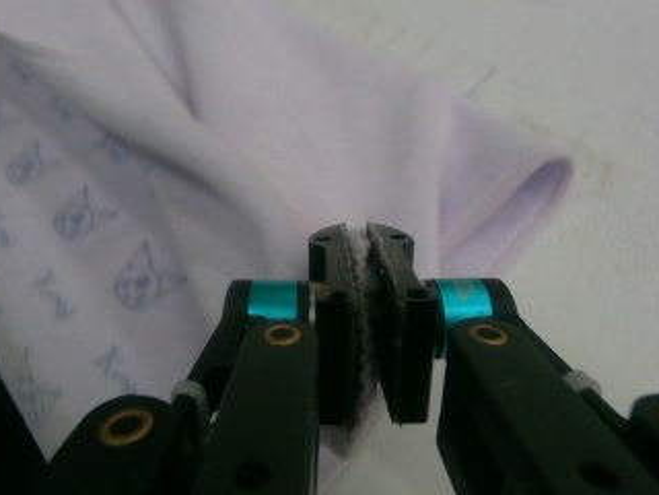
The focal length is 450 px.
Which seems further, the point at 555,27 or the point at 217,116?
the point at 555,27

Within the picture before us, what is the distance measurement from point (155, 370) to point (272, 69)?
0.476 ft

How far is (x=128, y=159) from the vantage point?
21.2cm

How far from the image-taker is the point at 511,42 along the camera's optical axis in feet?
0.782

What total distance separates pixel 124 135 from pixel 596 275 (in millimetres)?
202

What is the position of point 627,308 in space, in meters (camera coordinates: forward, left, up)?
(0.157, -0.102, -0.021)

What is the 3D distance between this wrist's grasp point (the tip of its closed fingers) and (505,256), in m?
0.084

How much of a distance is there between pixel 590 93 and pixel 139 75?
0.682 feet

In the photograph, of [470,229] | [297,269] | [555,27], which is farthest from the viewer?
[555,27]

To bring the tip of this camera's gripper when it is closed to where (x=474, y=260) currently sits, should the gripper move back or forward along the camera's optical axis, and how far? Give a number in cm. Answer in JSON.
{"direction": "forward", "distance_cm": 5.5}

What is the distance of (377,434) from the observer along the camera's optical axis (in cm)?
14.2

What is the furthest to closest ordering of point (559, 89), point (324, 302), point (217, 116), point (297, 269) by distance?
point (559, 89) > point (217, 116) > point (297, 269) > point (324, 302)

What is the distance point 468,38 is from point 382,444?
0.211 m

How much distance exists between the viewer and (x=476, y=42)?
0.792ft

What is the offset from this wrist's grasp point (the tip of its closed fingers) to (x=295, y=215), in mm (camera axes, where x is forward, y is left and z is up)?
(52, 17, 18)

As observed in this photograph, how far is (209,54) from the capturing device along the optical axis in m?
0.210

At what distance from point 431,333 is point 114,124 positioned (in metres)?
0.180

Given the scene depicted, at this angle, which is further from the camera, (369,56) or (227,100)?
(369,56)

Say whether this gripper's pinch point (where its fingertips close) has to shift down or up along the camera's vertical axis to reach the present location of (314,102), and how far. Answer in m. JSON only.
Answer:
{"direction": "up", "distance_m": 0.072}

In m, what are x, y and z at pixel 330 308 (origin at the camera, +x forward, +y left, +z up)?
(0.079, 0.000, -0.011)

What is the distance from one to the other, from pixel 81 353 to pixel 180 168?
8.1 centimetres

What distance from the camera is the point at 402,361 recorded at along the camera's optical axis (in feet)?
0.260

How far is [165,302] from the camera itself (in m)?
0.173

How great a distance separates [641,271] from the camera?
0.536ft

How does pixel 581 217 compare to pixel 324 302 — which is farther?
pixel 581 217

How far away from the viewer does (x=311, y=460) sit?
0.161 feet

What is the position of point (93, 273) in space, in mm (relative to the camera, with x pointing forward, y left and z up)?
(184, 99, -11)
